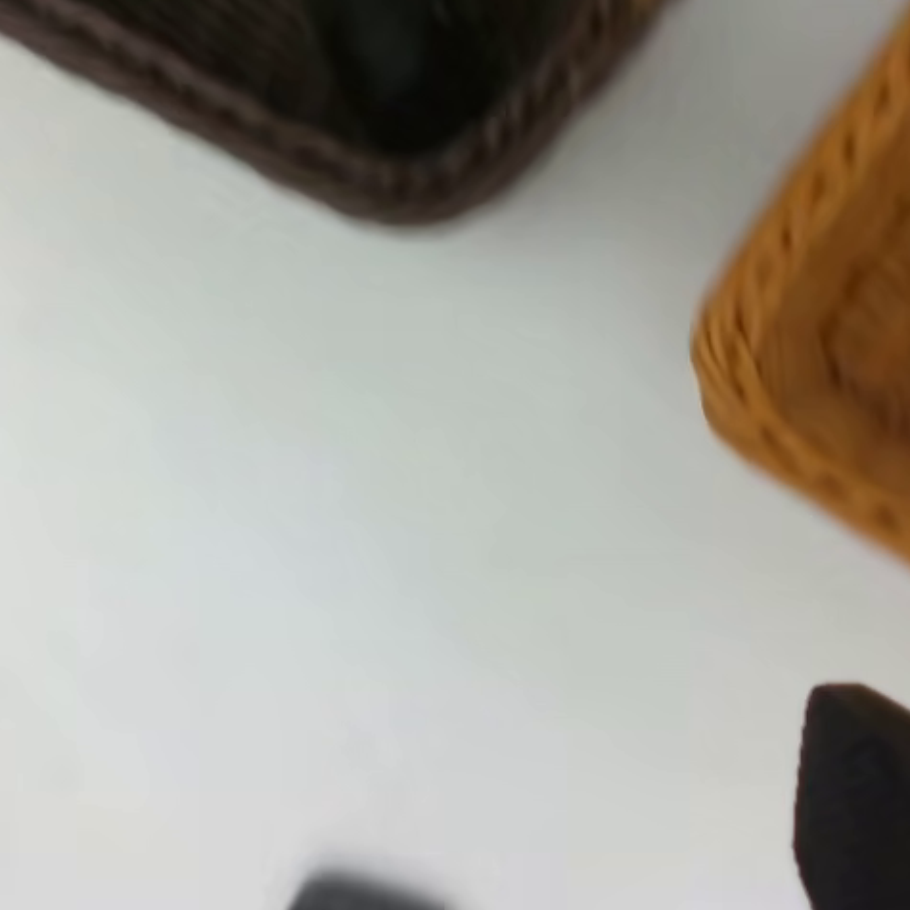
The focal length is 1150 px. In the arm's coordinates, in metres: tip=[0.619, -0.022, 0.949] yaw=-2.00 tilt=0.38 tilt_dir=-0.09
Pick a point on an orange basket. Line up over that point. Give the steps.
Orange basket: at (828, 368)
Spot straight below the gripper: (432, 538)
Offset right in the picture ≈ 0.100 m
Offset up in the picture ≈ 0.046 m
Picture right, in the arm's axes = (cos(yaw), sin(yaw)) = (cos(-2.00), sin(-2.00)) = (-0.416, -0.909)
Picture up, in the arm's axes = (-sin(yaw), cos(yaw)) = (0.909, -0.416)
Move = offset right × picture right + offset up × picture up = 0.100 × (-0.416, -0.909) + 0.046 × (0.909, -0.416) = (0.000, -0.110) m
Goal = tip + move = (0.619, -0.022) + (0.000, -0.110) = (0.619, -0.132) m
Length of the move = √(0.000² + (-0.110)²) = 0.110 m
Lined up before the move (within 0.02 m)? 0.110 ≥ 0.02, so no
